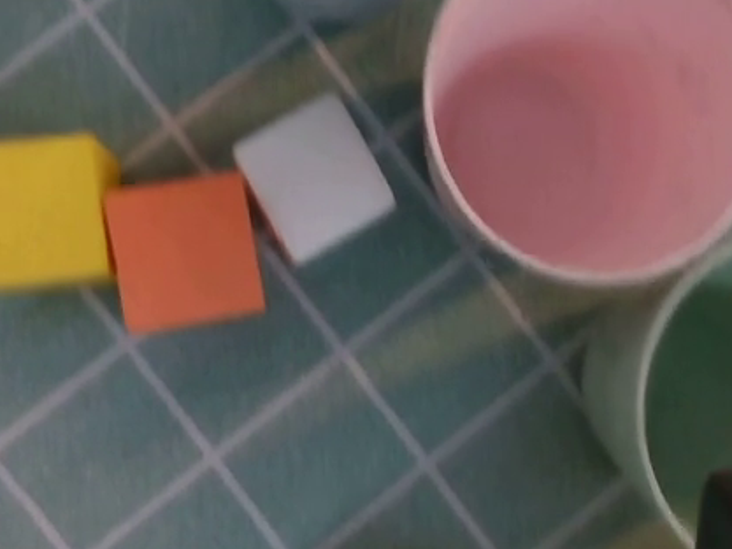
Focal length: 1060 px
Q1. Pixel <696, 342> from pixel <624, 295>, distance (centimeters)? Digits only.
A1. 2.6

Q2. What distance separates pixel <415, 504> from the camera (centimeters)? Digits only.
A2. 31.2

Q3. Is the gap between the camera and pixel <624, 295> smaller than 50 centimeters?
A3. Yes.

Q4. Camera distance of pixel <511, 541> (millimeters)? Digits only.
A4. 313

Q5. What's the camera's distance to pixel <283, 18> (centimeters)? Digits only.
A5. 32.0

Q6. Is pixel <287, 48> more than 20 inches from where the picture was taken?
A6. No.

